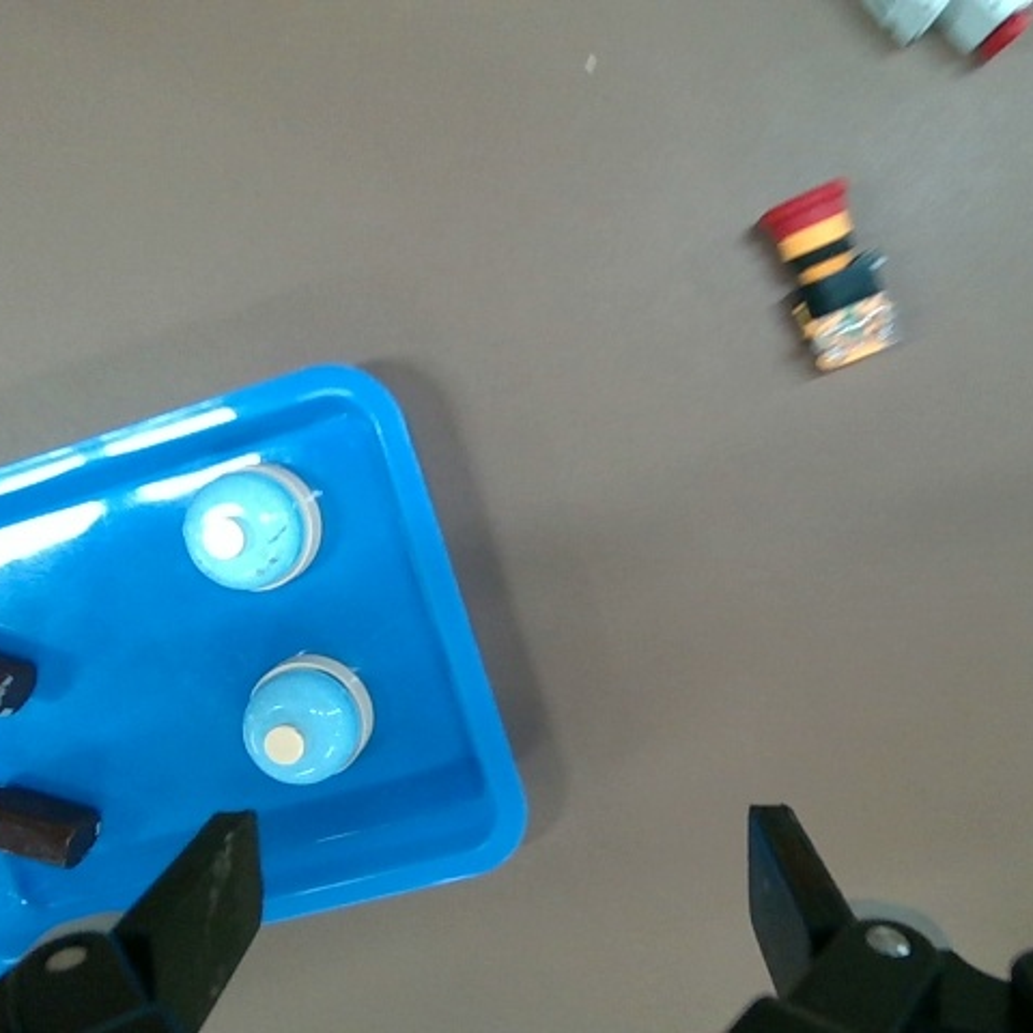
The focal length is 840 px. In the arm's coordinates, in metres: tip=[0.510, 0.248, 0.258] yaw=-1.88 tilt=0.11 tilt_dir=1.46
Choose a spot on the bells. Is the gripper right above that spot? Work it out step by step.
Bells: pixel (255, 532)
Going straight down, the gripper lands at: (587, 567)
Error right in the image ≈ -0.154 m
Error up in the image ≈ 0.024 m
Image right, in the arm's axes = (cos(yaw), sin(yaw)) = (cos(-1.88), sin(-1.88)) = (-0.304, -0.953)
Image up, in the arm's axes = (-sin(yaw), cos(yaw)) = (0.953, -0.304)
Move = error right * image right + error up * image up = -0.154 * (-0.304, -0.953) + 0.024 * (0.953, -0.304) = (0.070, 0.139) m
Goal = tip + move = (0.510, 0.248) + (0.070, 0.139) = (0.580, 0.387) m
Length of the move = sqrt(0.070^2 + 0.139^2) = 0.156 m
Lined up (within 0.02 m)? 0.156 >= 0.02, so no
